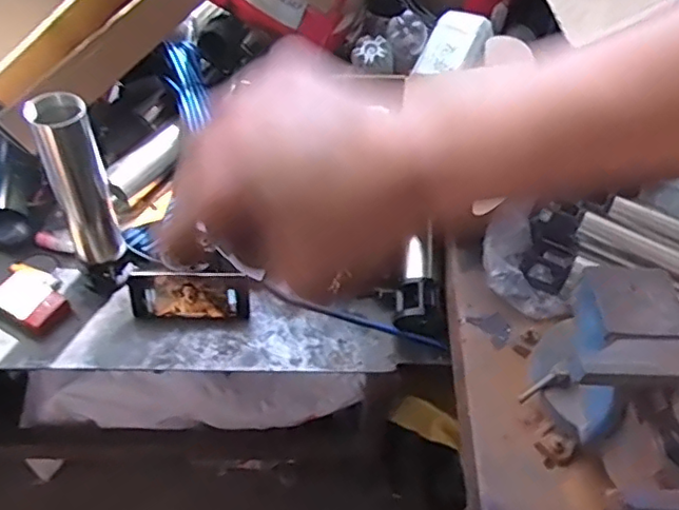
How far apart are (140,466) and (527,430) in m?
0.914

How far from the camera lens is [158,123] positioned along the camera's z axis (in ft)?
3.363

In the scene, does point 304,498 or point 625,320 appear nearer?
point 625,320

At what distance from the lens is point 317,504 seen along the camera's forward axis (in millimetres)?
1293

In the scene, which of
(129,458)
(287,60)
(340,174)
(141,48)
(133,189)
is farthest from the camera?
(129,458)

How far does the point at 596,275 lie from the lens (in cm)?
63.9

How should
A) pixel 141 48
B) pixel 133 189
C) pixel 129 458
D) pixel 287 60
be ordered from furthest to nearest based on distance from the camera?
pixel 129 458
pixel 141 48
pixel 133 189
pixel 287 60

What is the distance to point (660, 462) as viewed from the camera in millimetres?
522

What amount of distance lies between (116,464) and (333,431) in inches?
17.93

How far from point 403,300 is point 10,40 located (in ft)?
2.620

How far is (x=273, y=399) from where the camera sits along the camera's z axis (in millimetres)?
1148

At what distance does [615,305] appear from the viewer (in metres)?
0.613

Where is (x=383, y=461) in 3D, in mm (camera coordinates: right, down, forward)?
(92, 432, 1285)

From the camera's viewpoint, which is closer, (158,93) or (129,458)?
(158,93)

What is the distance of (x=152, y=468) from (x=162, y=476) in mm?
29

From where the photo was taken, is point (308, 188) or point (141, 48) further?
point (141, 48)

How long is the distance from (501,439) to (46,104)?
0.639 m

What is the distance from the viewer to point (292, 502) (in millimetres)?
1302

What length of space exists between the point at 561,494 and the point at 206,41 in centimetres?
85.3

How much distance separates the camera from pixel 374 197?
0.773 feet

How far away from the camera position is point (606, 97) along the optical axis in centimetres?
19.9

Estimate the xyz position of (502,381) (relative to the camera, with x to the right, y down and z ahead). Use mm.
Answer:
(186, 145, 701)

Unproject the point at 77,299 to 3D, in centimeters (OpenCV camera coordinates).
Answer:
(-37.3, 6.4, 87.4)
